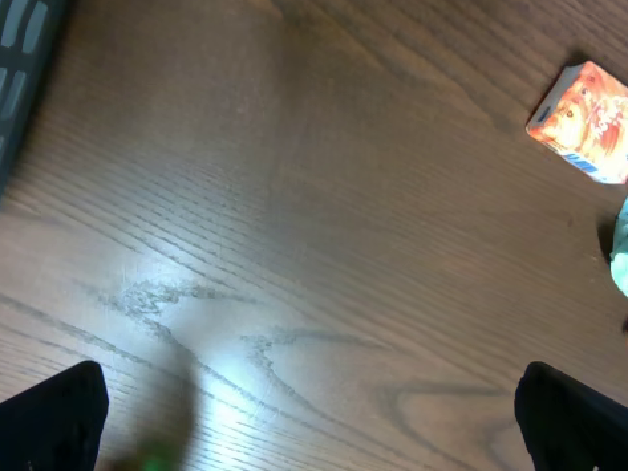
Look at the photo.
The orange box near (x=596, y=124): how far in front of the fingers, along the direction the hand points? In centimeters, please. 21.6
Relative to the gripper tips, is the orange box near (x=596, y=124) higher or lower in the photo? higher
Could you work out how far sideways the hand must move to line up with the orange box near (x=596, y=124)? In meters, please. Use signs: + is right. 0.190
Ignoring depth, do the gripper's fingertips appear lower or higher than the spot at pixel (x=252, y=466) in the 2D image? higher
